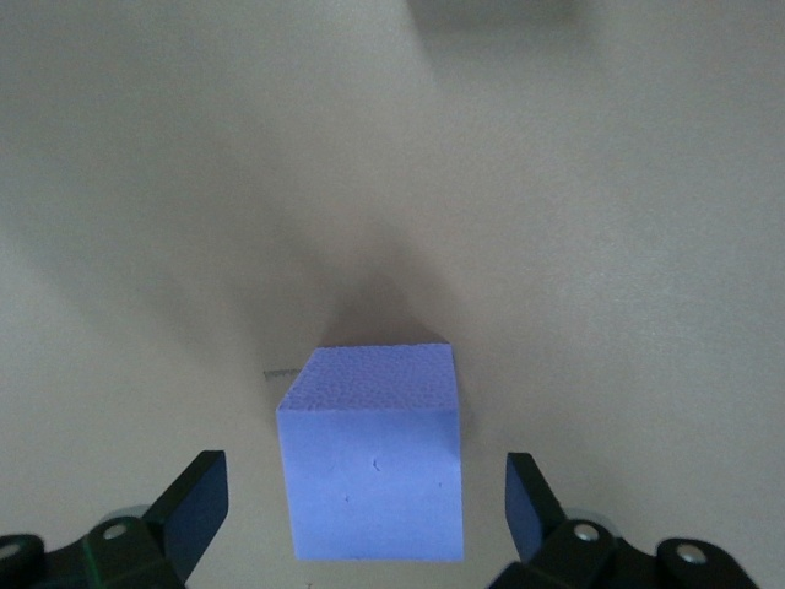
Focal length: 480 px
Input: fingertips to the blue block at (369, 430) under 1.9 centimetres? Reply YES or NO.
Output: NO
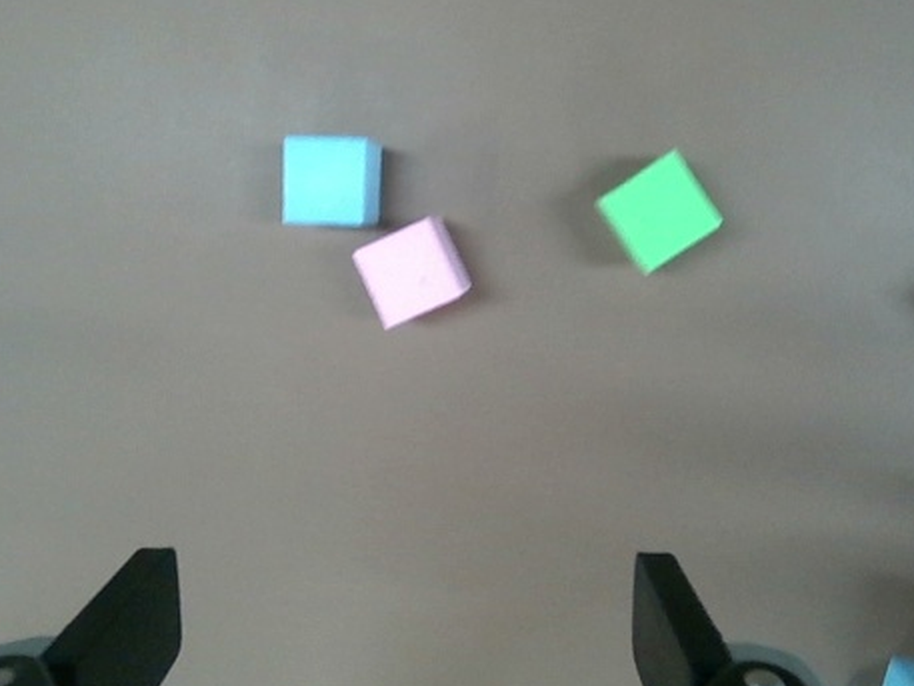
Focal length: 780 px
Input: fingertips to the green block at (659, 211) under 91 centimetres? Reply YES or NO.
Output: YES
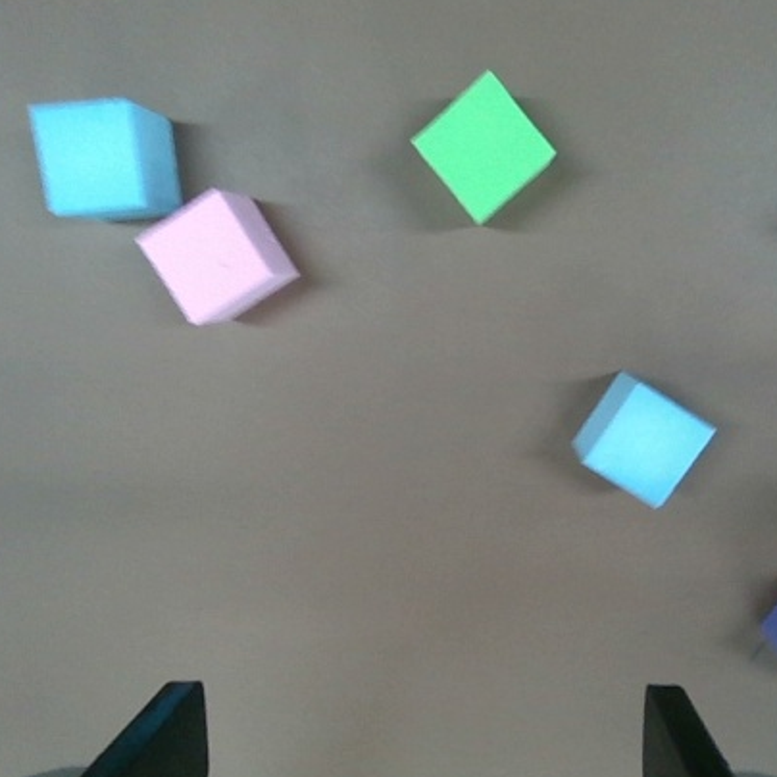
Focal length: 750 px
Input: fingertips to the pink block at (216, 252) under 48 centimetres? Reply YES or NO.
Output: YES
